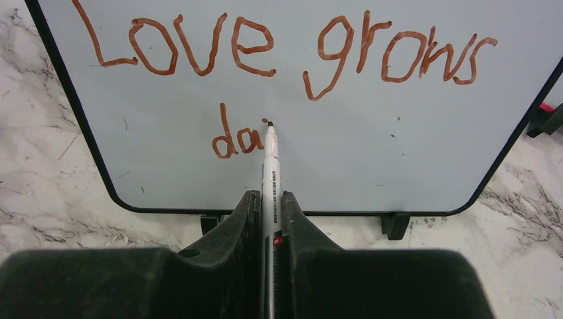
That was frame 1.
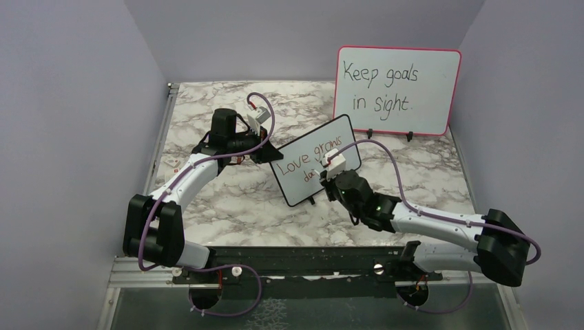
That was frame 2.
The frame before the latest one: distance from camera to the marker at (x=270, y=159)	15.7 centimetres.
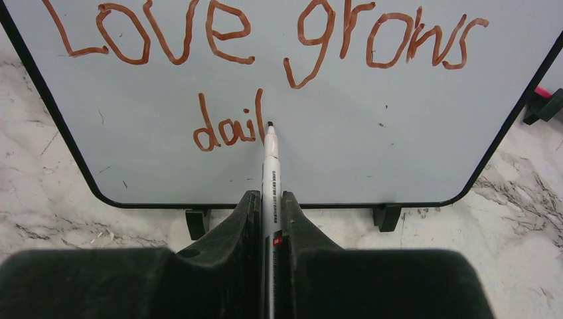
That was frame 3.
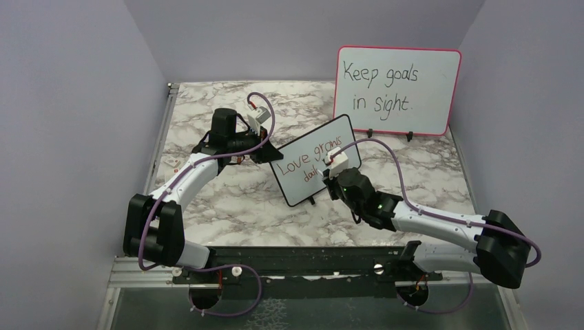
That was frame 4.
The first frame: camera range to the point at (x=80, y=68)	16.2 centimetres.
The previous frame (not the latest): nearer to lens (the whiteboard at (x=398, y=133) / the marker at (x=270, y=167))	The marker.
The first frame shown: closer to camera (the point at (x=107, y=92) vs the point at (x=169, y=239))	The point at (x=107, y=92).
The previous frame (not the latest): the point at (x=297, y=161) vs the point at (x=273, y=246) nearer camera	The point at (x=273, y=246).
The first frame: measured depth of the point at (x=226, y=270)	4.1 centimetres.
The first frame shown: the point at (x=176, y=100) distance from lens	17.5 centimetres.
